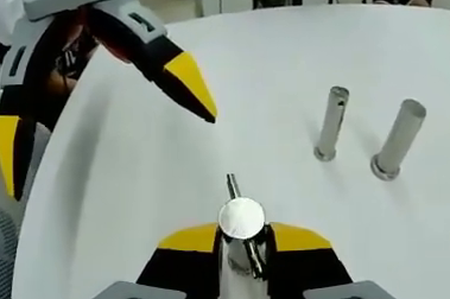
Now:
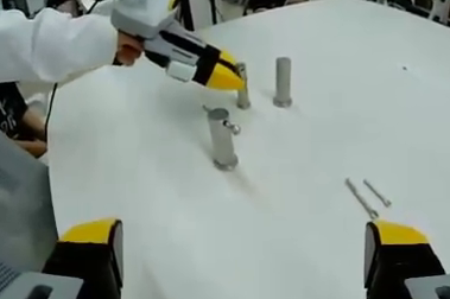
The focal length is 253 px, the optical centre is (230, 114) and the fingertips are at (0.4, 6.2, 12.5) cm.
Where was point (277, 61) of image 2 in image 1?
[402, 103]
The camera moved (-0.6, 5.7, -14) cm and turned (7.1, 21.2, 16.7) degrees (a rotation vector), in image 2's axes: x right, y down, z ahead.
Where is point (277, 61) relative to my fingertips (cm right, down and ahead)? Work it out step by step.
Same point in image 1: (402, 103)
Lens distortion: large, but it mostly cancels out here
With the camera's turn undone = (402, 103) rotated by (-7.1, -21.2, -16.7) degrees = (285, 104)
Shift in y = 104 - 61 = 43 px
Pixels from centre = 104 - 114 = -10 px
Depth = (focal length * move down - pixels from centre * move ahead) / shift = (253 * 5.7 - (-10) * (-14)) / 43 = (1442.1 - 140) / 43 = 1302.1 / 43 = 30.3 cm
Right of the camera ~ 5.7 cm
Down from the camera ~ -6.5 cm
From the fingertips = (right, down, depth) - fingertips = (5.7, -6.5, 30.3) - (0.4, 6.2, 12.5) = (5.3, -12.7, 17.8) cm
Would closing now pinch that exact spot? no
